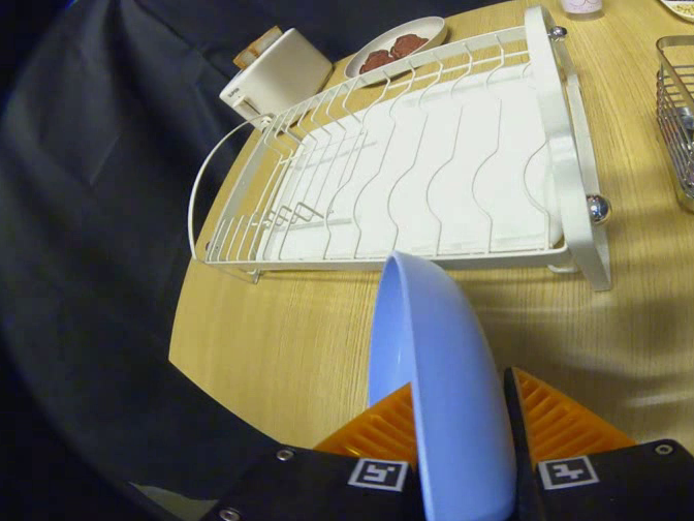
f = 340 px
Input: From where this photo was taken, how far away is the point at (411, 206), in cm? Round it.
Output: Roughly 29 cm
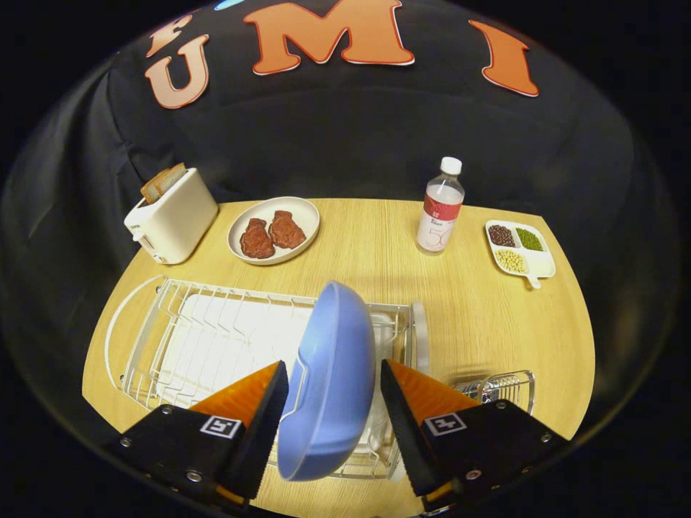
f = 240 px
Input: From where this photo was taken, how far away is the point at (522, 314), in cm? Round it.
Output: Roughly 29 cm
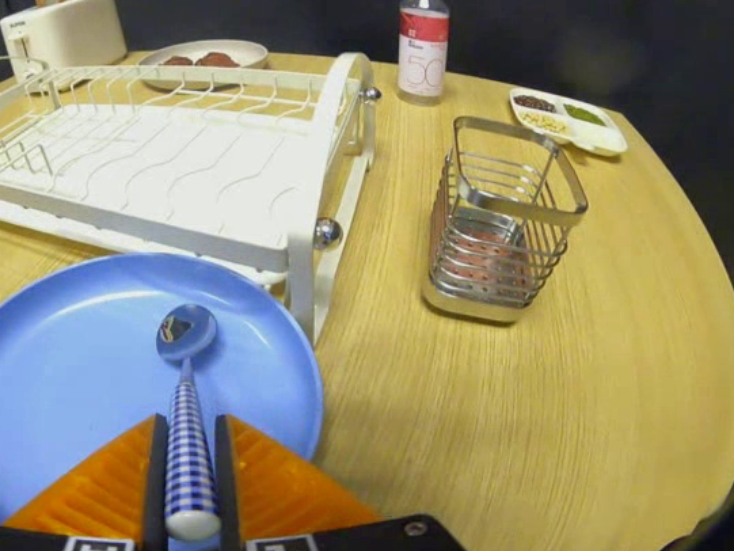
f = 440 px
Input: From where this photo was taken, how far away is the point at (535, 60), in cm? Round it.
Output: Roughly 61 cm
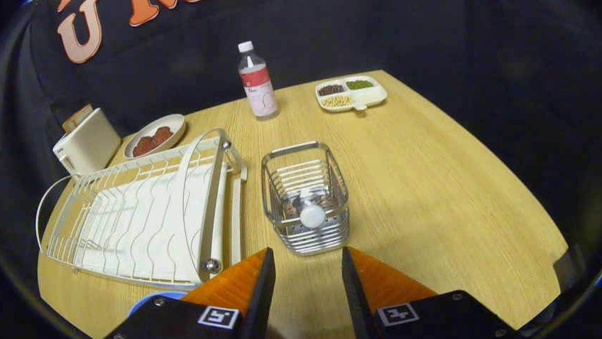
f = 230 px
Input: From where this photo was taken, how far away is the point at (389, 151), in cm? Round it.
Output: Roughly 33 cm
